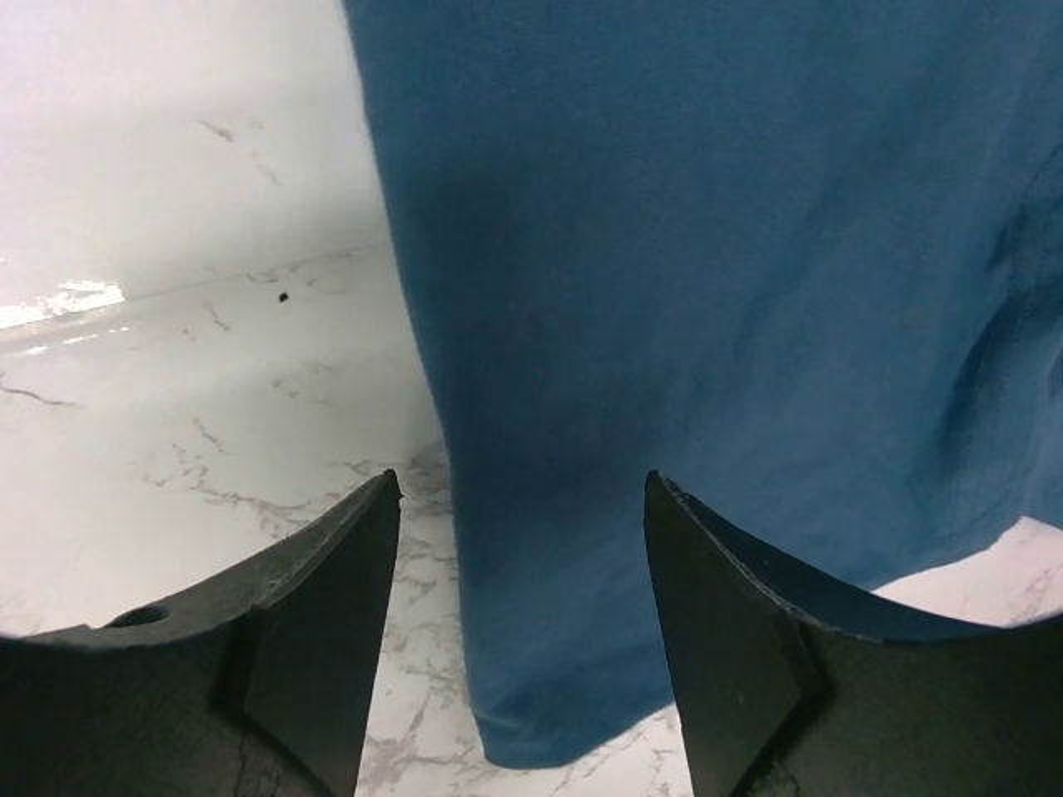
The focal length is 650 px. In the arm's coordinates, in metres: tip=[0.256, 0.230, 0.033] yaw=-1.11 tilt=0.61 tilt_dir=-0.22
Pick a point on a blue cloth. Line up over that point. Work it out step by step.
Blue cloth: at (728, 244)
Spot straight below the gripper: (497, 463)
Offset right in the picture: about 0.060 m
Offset up in the picture: about 0.049 m
Picture right, in the arm's axes = (cos(yaw), sin(yaw)) = (cos(-1.11), sin(-1.11)) = (0.445, -0.896)
Picture up, in the arm's axes = (-sin(yaw), cos(yaw)) = (0.896, 0.445)
Move = offset right * picture right + offset up * picture up = 0.060 * (0.445, -0.896) + 0.049 * (0.896, 0.445) = (0.071, -0.032) m
New position = tip + move = (0.256, 0.230) + (0.071, -0.032) = (0.327, 0.198) m
Length of the move = sqrt(0.071^2 + (-0.032)^2) = 0.078 m
Lined up already (within 0.02 m)? 0.078 >= 0.02, so no
